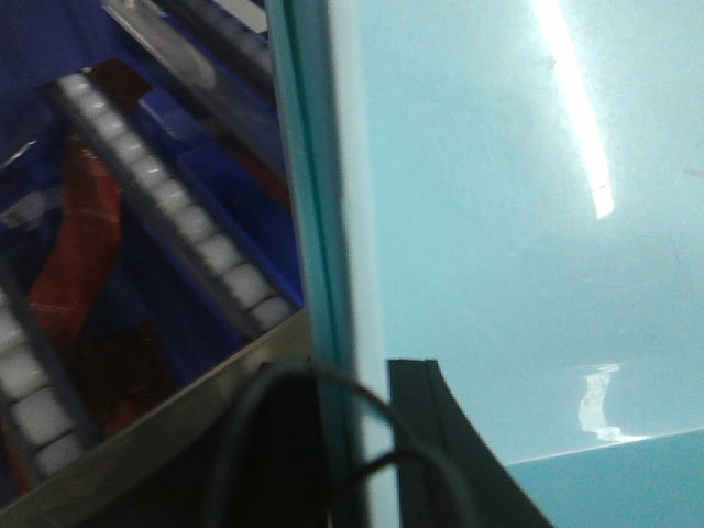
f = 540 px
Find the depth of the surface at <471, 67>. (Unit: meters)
0.158 meters
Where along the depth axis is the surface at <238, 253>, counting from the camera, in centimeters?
43.3 centimeters
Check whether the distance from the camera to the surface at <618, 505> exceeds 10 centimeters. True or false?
true
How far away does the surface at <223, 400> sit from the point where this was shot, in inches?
12.4 inches
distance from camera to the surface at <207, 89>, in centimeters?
53.1 centimeters
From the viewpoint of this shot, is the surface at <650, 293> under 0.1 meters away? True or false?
false
